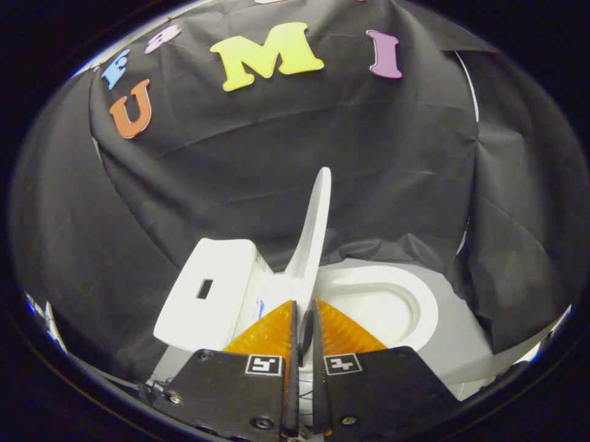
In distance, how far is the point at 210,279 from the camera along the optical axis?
0.428 metres

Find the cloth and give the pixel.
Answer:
(496, 270)

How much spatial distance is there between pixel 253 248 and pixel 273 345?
1.449ft

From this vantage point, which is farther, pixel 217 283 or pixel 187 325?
pixel 217 283

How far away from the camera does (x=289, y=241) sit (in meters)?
1.191

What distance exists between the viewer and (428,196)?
0.811 metres

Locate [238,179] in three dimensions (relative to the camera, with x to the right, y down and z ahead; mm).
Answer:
(-278, -234, 929)

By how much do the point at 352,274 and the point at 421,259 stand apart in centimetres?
76.6

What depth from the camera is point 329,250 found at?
4.138 ft

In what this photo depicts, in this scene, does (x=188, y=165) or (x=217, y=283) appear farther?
(x=188, y=165)

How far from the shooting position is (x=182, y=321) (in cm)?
31.3

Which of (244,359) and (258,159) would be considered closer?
(244,359)

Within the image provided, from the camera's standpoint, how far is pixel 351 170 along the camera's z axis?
34.13 inches

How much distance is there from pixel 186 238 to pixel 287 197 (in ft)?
2.627

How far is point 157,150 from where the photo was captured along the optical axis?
0.790m

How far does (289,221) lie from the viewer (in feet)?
3.561

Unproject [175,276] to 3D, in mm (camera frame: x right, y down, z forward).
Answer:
(-872, 455, 1189)

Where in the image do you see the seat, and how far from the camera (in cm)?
(397, 288), 55.6 cm

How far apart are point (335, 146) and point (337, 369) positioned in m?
0.867
